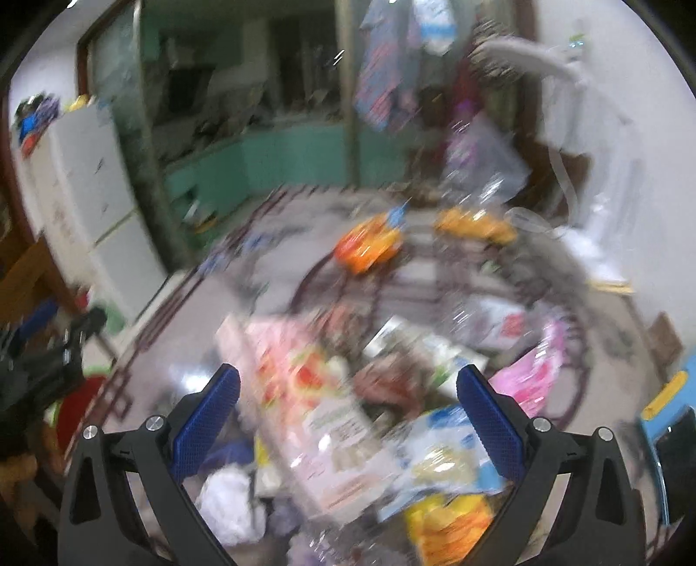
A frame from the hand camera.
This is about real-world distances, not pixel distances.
point (143, 280) / point (480, 144) distance: 1996 mm
front-most of point (273, 230), point (374, 294): Point (374, 294)
closest to lens, point (286, 84) or point (480, 144): Point (480, 144)
point (143, 280) depth: 1463 mm
